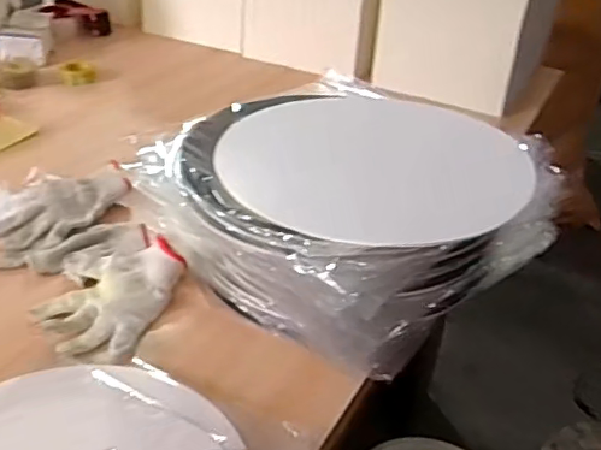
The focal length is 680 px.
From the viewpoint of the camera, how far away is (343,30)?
4.342 ft

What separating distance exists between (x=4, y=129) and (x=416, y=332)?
72.1 cm

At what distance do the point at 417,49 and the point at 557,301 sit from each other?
87.0 cm

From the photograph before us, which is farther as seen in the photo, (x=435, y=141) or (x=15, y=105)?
(x=15, y=105)

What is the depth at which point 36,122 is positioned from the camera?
3.510 feet

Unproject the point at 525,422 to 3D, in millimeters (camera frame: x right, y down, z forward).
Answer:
(600, 529, 1848)

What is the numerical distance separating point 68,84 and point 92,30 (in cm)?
29.3

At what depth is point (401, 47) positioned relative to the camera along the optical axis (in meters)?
1.29

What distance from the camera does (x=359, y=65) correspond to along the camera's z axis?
1.34m

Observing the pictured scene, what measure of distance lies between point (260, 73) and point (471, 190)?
736 millimetres

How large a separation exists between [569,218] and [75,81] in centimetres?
186.1

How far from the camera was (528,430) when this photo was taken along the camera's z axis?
1.85 metres

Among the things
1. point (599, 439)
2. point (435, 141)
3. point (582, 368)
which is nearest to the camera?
point (435, 141)

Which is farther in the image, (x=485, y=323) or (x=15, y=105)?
(x=485, y=323)

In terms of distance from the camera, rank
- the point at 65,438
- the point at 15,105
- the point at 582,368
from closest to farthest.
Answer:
the point at 65,438
the point at 15,105
the point at 582,368

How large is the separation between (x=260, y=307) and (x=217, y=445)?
0.17 m

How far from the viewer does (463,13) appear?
3.977 feet

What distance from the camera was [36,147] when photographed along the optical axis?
3.264ft

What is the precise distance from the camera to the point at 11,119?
107.2cm

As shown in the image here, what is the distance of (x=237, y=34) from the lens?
1.42 meters

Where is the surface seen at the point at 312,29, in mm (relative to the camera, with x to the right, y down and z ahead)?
(24, -388, 1353)

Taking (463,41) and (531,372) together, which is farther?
(531,372)

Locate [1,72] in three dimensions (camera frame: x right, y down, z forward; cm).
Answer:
(-53.0, -27.0, 118.3)
